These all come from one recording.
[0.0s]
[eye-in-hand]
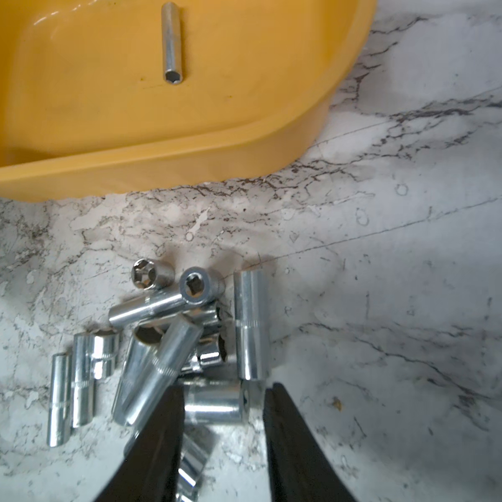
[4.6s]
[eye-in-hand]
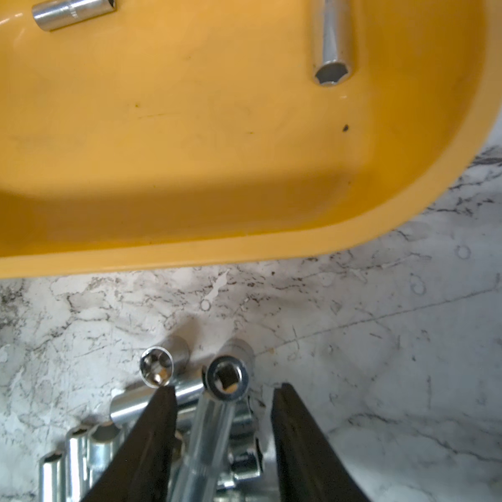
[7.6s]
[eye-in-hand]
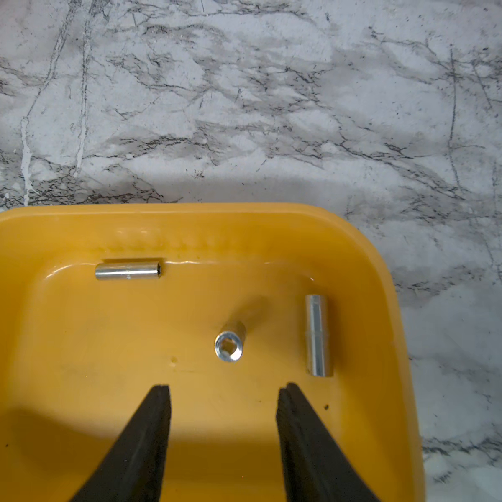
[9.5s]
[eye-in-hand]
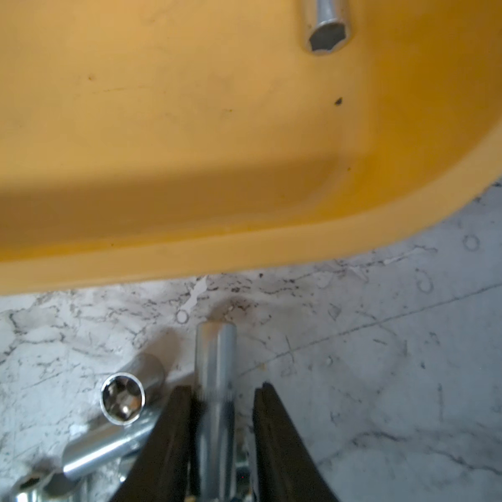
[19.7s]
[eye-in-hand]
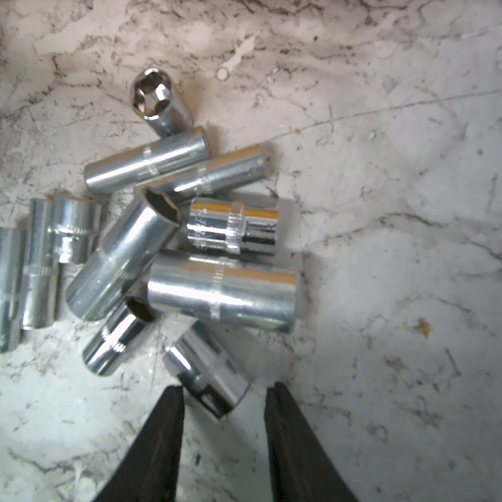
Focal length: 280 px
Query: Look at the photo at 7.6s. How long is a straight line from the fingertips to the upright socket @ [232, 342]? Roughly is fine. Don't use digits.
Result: Nine centimetres
